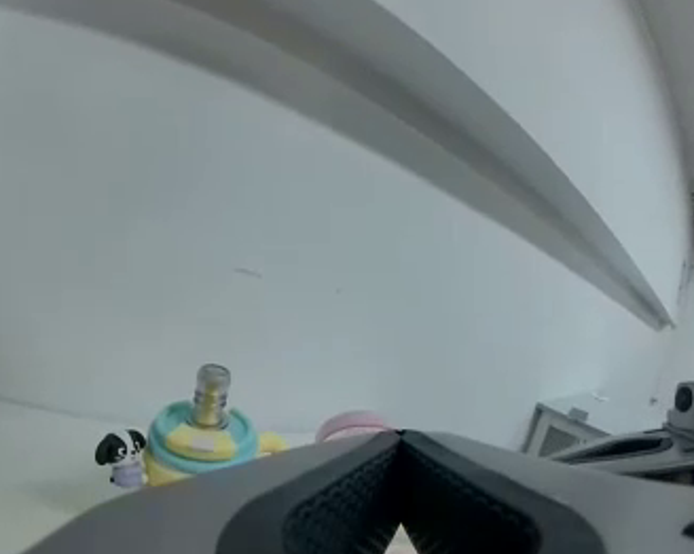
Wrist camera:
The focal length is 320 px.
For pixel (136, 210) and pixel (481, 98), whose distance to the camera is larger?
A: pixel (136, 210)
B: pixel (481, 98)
B
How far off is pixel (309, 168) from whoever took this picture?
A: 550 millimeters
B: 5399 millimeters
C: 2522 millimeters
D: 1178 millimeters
A
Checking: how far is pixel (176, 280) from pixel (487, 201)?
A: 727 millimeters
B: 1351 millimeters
A
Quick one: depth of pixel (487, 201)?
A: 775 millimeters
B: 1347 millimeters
A
